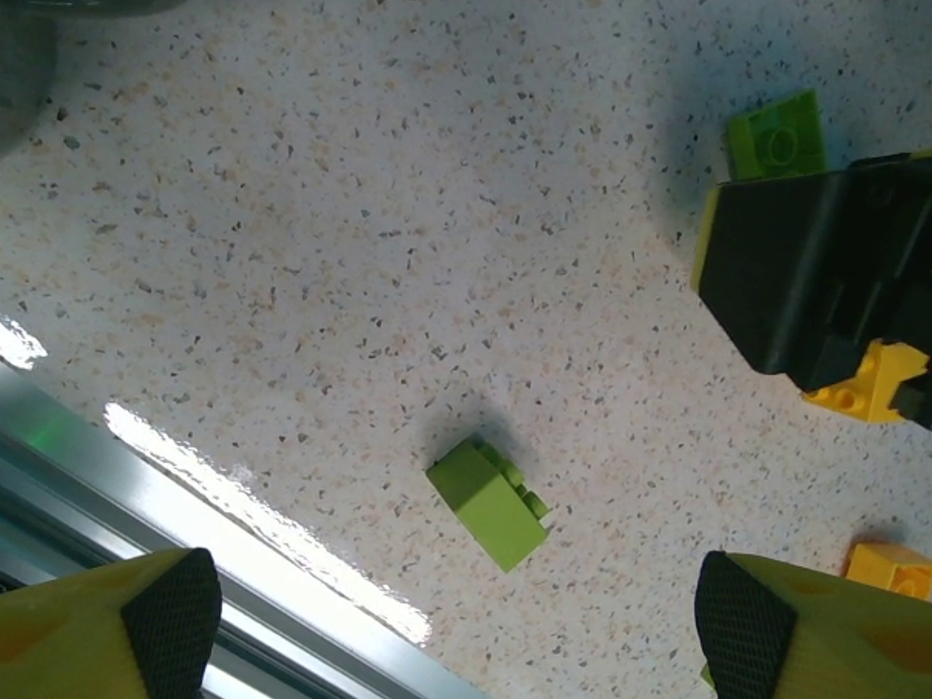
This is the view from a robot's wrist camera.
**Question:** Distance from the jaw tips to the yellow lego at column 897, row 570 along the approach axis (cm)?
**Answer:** About 14.2 centimetres along the axis.

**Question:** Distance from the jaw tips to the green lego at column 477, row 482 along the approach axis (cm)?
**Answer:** About 8.5 centimetres along the axis.

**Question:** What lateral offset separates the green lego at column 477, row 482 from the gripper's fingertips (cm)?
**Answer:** Approximately 0.6 centimetres right.

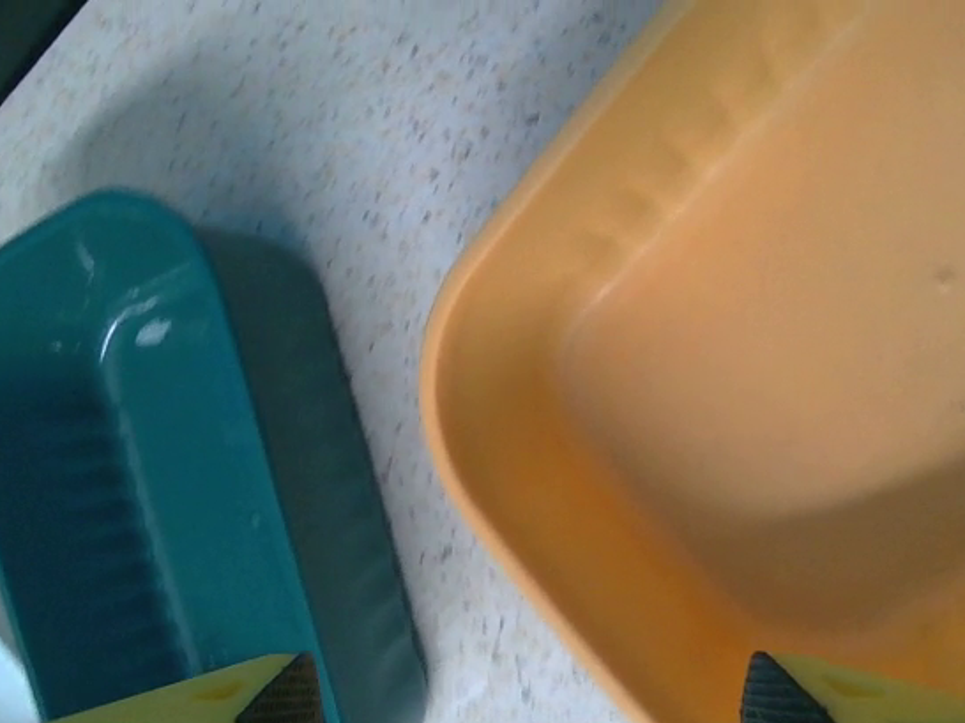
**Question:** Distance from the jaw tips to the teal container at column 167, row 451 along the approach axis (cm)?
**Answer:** About 21.5 centimetres along the axis.

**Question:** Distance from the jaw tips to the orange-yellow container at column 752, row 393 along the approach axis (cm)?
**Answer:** About 12.2 centimetres along the axis.

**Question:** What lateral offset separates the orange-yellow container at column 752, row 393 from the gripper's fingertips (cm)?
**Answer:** Approximately 6.7 centimetres right.

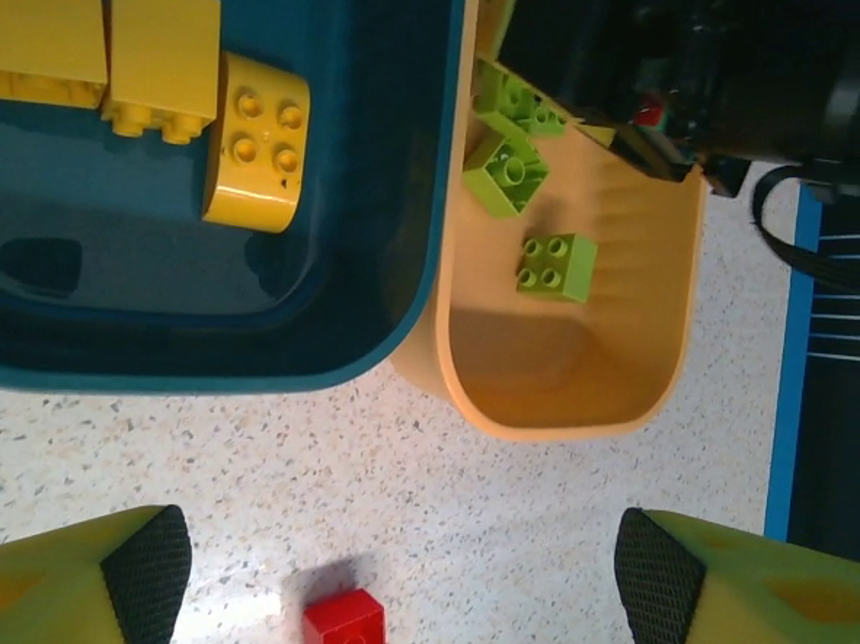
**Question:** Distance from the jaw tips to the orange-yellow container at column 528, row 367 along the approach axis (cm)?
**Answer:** About 20.5 centimetres along the axis.

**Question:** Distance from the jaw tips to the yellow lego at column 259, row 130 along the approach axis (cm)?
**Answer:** About 14.7 centimetres along the axis.

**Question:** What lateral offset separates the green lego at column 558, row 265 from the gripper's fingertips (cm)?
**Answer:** Approximately 7.8 centimetres right.

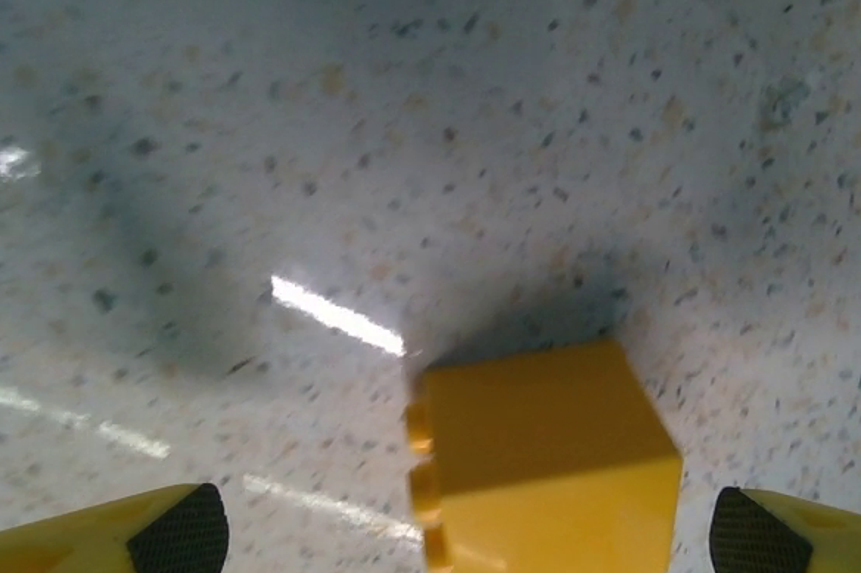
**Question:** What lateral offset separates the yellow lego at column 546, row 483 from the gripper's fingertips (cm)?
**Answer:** Approximately 1.2 centimetres right.

